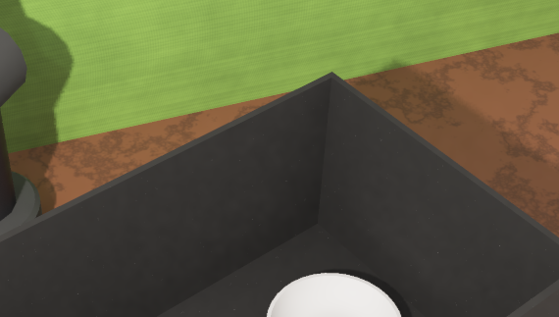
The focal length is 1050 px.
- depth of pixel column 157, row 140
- 103.6 cm
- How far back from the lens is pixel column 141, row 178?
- 75.8 cm
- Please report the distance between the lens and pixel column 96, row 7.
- 94.4 cm
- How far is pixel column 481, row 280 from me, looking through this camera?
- 80.3 cm
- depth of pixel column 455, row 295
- 83.7 cm
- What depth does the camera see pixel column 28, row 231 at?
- 71.0 cm
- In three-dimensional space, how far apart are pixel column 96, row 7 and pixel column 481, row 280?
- 41.5 cm
